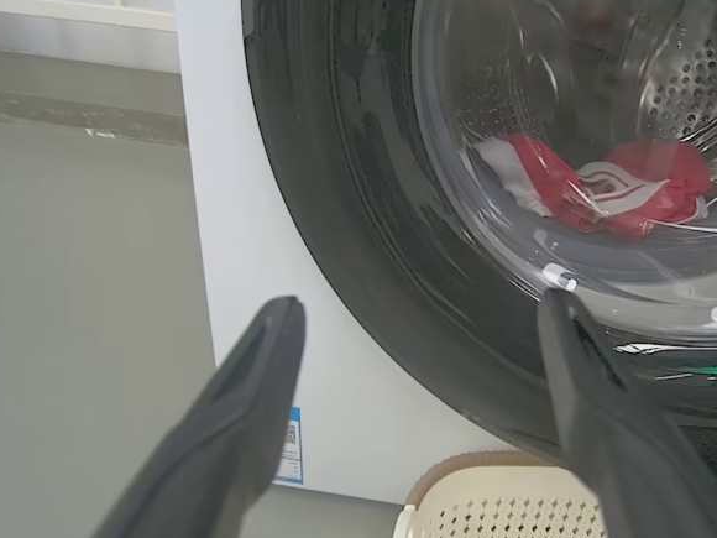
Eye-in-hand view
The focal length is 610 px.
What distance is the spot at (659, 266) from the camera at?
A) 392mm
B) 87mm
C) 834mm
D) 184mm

A

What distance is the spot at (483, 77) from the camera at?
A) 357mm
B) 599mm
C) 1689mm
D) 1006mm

A

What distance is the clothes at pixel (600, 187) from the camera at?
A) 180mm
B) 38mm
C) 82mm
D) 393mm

D

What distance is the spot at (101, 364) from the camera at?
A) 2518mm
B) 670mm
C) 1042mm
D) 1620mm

B

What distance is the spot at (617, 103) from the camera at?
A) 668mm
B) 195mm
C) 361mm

C

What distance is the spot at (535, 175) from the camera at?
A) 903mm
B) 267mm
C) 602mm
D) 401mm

D

